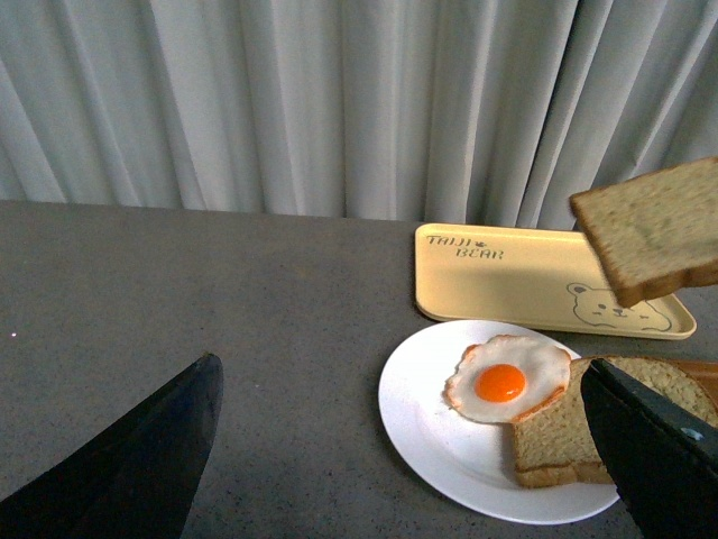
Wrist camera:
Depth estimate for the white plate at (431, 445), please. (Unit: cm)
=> about 35.0 centimeters
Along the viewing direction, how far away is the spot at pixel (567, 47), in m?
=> about 0.550 meters
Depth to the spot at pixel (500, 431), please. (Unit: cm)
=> about 37.0 centimeters
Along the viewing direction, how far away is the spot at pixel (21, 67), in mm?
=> about 631 millimeters
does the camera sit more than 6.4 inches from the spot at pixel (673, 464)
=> no
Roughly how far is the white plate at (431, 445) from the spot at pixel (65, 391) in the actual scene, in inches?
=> about 13.1 inches
